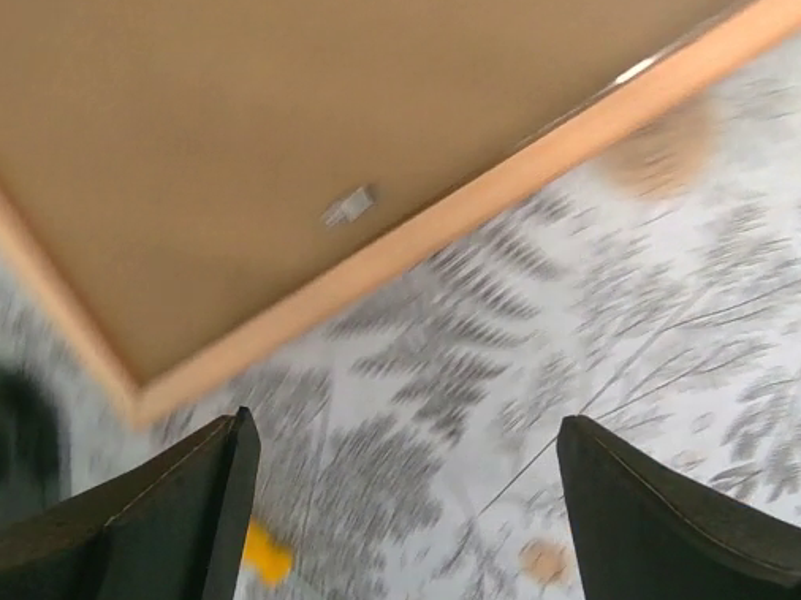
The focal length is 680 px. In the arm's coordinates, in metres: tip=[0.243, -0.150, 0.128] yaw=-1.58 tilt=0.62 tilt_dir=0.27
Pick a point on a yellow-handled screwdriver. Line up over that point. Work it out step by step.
Yellow-handled screwdriver: pixel (268, 556)
Where the gripper would land: (472, 304)
Error right in the picture: about -0.088 m
Error up in the picture: about -0.117 m
Picture right, in the arm's axes = (cos(yaw), sin(yaw)) = (cos(-1.58), sin(-1.58)) = (-0.009, -1.000)
Picture up, in the arm's axes = (-sin(yaw), cos(yaw)) = (1.000, -0.009)
Move = error right * picture right + error up * picture up = -0.088 * (-0.009, -1.000) + (-0.117) * (1.000, -0.009) = (-0.116, 0.089) m
New position = tip + move = (0.243, -0.150) + (-0.116, 0.089) = (0.127, -0.061) m
Distance to move = sqrt((-0.116)^2 + 0.089^2) = 0.146 m
Lined up before moving (within 0.02 m)? 0.146 >= 0.02, so no
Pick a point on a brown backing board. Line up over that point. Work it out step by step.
Brown backing board: pixel (155, 97)
Where the gripper would land: (472, 304)
Error right in the picture: about -0.118 m
Error up in the picture: about 0.076 m
Picture right, in the arm's axes = (cos(yaw), sin(yaw)) = (cos(-1.58), sin(-1.58)) = (-0.009, -1.000)
Picture up, in the arm's axes = (-sin(yaw), cos(yaw)) = (1.000, -0.009)
Move = error right * picture right + error up * picture up = -0.118 * (-0.009, -1.000) + 0.076 * (1.000, -0.009) = (0.077, 0.117) m
New position = tip + move = (0.243, -0.150) + (0.077, 0.117) = (0.320, -0.033) m
Distance to move = sqrt(0.077^2 + 0.117^2) = 0.140 m
Lined up before moving (within 0.02 m)? 0.140 >= 0.02, so no
